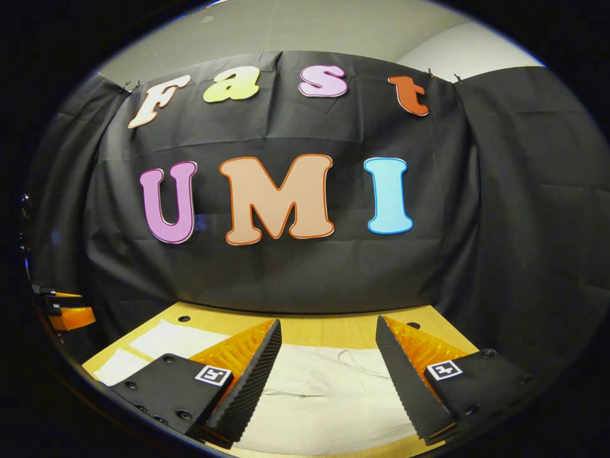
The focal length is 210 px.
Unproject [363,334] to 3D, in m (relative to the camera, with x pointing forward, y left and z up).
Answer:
(0.517, -0.167, -0.358)

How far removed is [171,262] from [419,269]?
84.7 cm

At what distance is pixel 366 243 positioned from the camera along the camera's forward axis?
0.586 meters

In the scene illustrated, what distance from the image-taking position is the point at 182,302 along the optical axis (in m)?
0.694

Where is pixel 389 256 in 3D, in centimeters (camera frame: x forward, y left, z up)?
(58.8, -26.2, -9.5)

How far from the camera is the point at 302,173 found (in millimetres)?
558

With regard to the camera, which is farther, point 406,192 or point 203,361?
point 406,192

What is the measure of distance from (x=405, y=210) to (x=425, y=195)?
95 mm

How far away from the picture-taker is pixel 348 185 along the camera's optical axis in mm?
570

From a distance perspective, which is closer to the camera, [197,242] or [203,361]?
[203,361]

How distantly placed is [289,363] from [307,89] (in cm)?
97.5

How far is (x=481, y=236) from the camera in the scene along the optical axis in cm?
54.6

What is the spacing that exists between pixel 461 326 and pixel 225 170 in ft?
3.593

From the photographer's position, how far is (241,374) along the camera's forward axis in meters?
0.071

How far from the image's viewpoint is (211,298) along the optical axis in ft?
2.102

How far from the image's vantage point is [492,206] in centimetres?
50.5
